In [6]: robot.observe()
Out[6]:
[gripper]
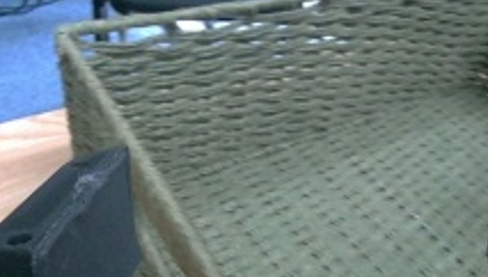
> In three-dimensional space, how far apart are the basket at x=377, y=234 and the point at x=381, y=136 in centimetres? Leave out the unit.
10.6
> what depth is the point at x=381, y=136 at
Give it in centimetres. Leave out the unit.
39.5
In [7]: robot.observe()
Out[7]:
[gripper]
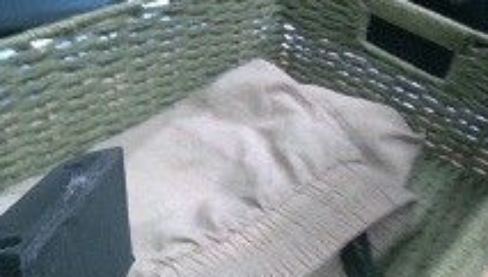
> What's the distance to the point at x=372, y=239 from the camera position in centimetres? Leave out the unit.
32.8
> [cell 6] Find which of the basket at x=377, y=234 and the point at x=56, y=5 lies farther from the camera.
point at x=56, y=5
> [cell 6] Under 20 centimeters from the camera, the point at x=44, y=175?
no
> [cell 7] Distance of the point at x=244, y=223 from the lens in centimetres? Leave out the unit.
29.1
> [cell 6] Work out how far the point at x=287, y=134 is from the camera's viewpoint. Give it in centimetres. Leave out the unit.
36.3
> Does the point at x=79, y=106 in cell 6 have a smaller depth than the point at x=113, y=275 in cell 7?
no
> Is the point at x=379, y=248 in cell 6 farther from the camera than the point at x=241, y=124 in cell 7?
no
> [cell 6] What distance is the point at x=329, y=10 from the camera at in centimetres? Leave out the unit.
31.5
